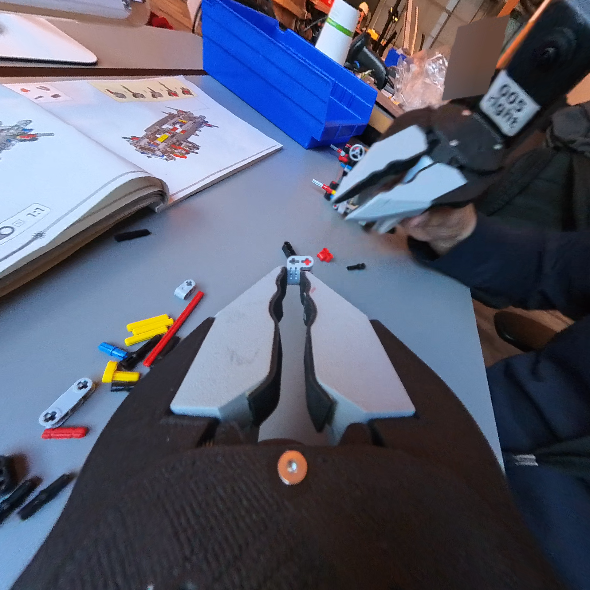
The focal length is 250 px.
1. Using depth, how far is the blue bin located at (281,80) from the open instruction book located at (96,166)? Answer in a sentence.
As the crow flies, the blue bin located at (281,80) to the open instruction book located at (96,166) is 0.361 m.
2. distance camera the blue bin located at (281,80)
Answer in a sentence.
Relative to the camera, the blue bin located at (281,80) sits at a depth of 0.401 m.
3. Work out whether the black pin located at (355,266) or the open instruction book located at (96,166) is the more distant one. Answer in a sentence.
Comparing the black pin located at (355,266) with the open instruction book located at (96,166), the object at greater depth is the black pin.
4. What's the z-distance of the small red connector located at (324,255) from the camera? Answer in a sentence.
The small red connector located at (324,255) lies at roughly 0.269 m from the camera.
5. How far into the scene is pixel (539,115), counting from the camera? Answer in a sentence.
In camera coordinates, pixel (539,115) has a depth of 0.179 m.
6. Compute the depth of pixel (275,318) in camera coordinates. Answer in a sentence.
Pixel (275,318) appears at a camera distance of 0.107 m.
